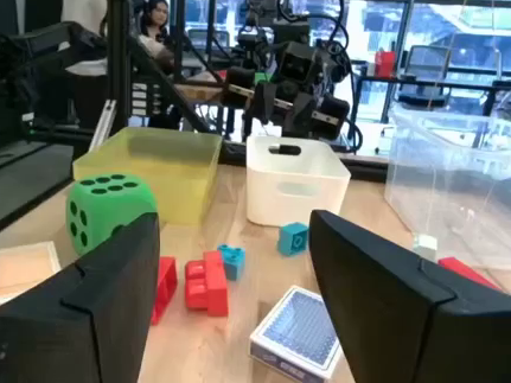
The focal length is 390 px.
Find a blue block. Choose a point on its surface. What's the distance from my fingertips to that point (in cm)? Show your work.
Where the fingertips would meet: pixel (242, 233), depth ≈ 10.9 cm
Blue block: pixel (293, 234), depth ≈ 45.2 cm
Ahead = object depth - fingertip depth = 45.2 - 10.9 = 34.3 cm
Right of the fingertips ≈ 9.3 cm
Down from the fingertips ≈ 6.0 cm
Total distance = √(ahead² + right² + down²) = √(34.3² + 9.3² + 6.0²) = 36.0 cm
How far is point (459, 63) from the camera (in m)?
4.22
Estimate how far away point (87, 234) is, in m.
0.40
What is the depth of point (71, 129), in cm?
88.3
